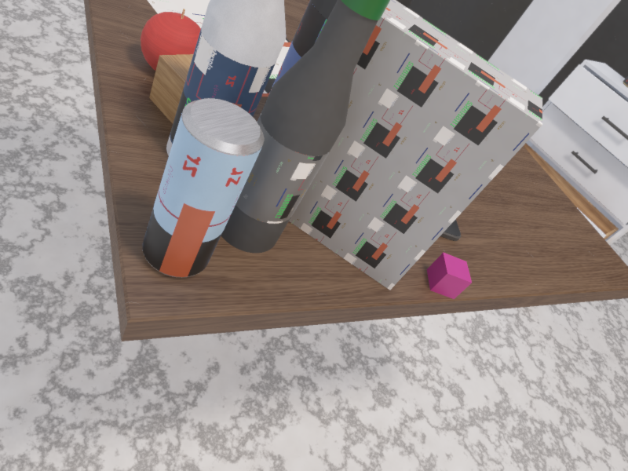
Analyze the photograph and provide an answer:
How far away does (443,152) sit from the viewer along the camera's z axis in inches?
14.61

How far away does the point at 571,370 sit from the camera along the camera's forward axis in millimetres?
1812

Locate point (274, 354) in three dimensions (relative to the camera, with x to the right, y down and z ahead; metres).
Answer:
(-0.107, 0.322, 1.280)

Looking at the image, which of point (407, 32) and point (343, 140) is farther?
point (343, 140)

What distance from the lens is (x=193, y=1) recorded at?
70.3 cm

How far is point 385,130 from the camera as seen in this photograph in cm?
37.9

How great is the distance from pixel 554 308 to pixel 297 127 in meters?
2.056

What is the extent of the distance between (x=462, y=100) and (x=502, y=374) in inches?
59.14

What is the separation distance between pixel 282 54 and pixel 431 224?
43.2 centimetres

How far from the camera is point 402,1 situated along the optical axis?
0.424 m

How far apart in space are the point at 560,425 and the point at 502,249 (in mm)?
1289

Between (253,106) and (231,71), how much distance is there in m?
0.046

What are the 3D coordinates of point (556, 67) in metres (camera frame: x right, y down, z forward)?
(1.016, -0.706, 1.982)

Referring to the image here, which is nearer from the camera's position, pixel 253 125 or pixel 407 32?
pixel 253 125

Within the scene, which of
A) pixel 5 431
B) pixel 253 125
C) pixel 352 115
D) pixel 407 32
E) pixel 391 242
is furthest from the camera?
pixel 5 431

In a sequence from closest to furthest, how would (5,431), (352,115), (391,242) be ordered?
(352,115) < (391,242) < (5,431)

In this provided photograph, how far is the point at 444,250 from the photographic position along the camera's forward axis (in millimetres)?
554

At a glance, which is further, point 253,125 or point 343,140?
point 343,140

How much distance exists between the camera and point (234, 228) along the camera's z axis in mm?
401

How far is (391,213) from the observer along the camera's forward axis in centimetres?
41.7

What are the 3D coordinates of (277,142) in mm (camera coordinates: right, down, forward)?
(-26, -67, 340)

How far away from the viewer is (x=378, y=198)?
1.359 feet

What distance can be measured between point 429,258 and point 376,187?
0.157m
